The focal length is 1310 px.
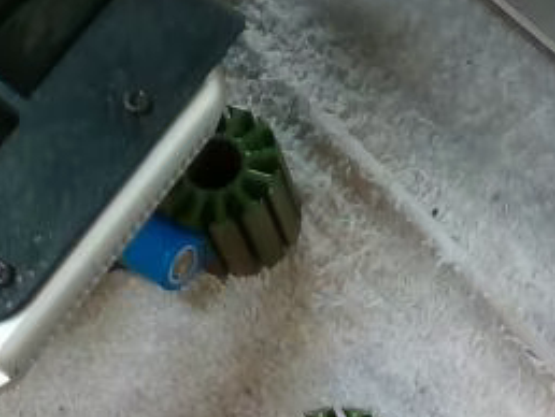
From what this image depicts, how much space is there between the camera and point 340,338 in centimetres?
39.9

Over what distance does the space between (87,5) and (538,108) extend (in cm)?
18.6

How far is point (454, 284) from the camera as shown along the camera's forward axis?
0.400 m

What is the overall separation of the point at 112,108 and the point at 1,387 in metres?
0.060

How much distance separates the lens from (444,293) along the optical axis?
40.0 cm

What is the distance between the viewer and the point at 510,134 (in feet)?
1.370

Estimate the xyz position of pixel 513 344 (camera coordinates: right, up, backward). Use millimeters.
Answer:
(69, -40, -389)

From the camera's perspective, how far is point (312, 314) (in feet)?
1.326

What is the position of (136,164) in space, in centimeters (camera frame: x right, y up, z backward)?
(-2.8, 0.9, -26.2)

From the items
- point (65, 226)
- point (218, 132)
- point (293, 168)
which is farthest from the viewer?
point (293, 168)

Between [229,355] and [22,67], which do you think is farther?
[229,355]

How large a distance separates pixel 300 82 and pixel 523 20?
7.7 cm

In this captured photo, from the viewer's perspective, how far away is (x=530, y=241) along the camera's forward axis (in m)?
0.401

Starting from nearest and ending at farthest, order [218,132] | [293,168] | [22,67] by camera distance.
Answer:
[22,67], [218,132], [293,168]

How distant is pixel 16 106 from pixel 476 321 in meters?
0.179

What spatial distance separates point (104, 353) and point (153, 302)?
2.2 cm

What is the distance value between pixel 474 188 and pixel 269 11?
9.8 cm

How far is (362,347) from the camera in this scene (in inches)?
15.64

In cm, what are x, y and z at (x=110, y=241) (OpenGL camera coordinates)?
(-3.4, -0.7, -26.4)

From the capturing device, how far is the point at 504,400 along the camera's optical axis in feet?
1.258

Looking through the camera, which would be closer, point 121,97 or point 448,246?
point 121,97

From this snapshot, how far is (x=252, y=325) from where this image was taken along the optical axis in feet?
1.332

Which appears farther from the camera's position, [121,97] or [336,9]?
[336,9]
